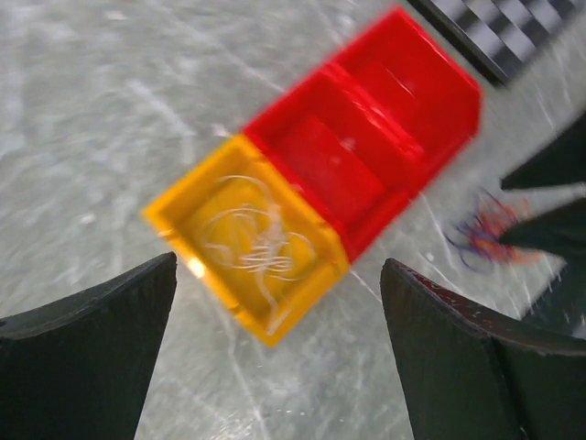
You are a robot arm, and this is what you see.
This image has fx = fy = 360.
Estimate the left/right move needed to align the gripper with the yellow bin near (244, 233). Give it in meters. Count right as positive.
-0.049
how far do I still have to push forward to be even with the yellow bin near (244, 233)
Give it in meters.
0.167
